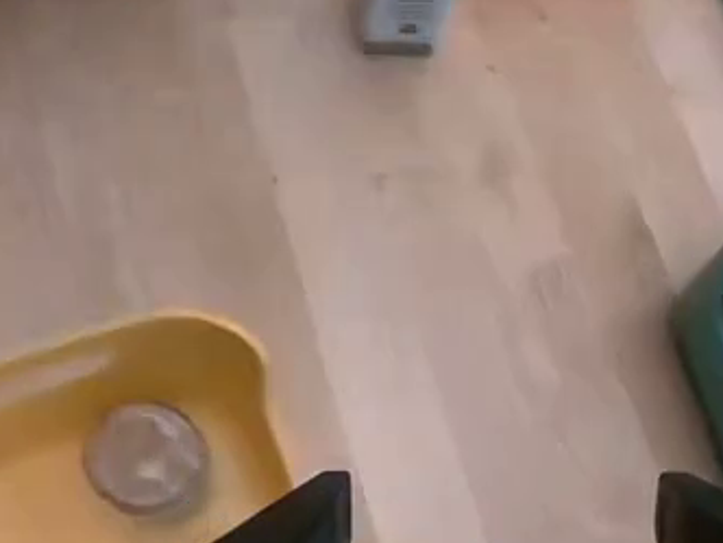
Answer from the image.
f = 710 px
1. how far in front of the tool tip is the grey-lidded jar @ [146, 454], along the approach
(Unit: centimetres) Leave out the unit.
11.7
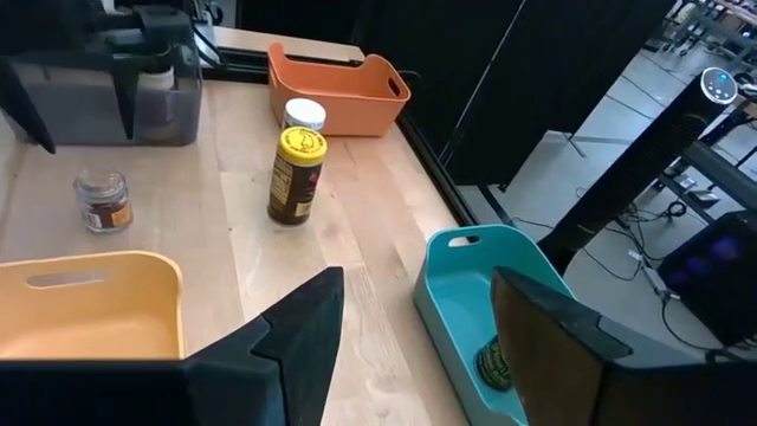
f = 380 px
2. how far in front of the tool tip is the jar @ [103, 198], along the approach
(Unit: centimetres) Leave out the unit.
22.6
